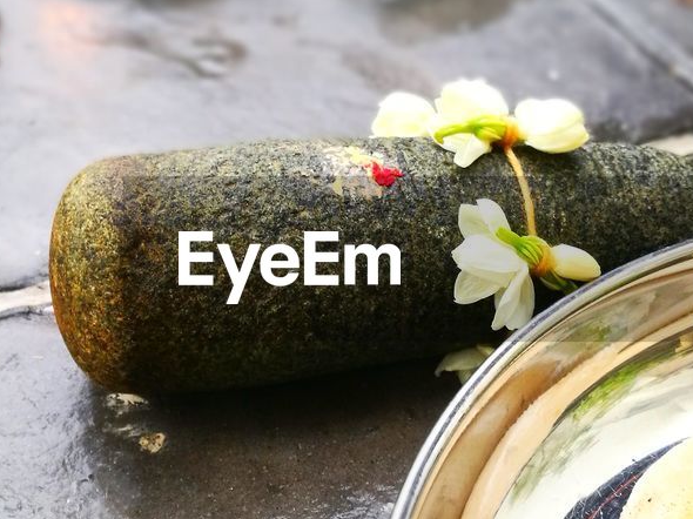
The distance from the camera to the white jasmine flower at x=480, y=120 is 63 cm.
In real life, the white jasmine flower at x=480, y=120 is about 7 cm long.
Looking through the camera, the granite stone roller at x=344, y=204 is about 61 cm away.
